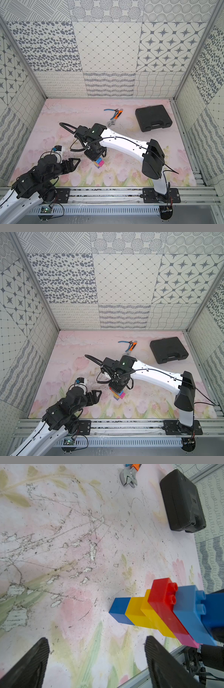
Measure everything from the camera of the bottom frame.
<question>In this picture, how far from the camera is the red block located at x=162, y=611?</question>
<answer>roughly 14.1 centimetres</answer>
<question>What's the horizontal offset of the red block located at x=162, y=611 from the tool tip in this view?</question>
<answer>right: 7.4 centimetres</answer>
